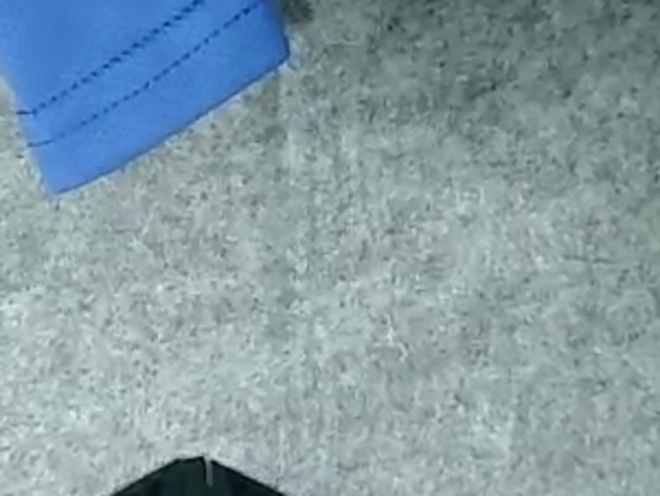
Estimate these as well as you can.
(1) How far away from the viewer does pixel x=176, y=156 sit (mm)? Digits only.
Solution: 208
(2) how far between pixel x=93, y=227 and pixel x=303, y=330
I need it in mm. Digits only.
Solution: 51
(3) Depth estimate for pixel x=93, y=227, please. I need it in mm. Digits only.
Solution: 212
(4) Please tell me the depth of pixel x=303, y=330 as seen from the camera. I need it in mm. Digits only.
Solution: 218
